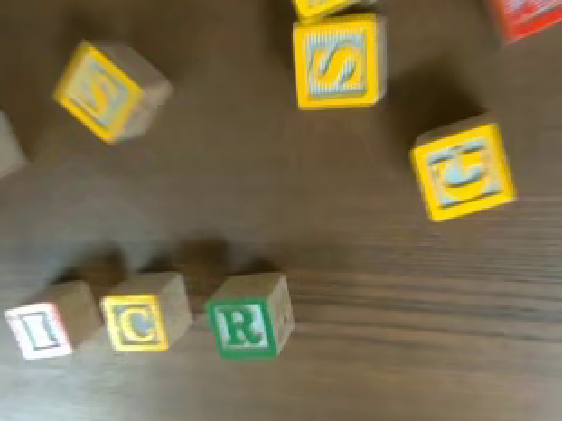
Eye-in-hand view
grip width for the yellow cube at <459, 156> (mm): 31
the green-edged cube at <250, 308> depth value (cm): 26
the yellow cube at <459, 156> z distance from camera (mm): 215
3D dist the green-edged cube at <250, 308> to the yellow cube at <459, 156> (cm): 11
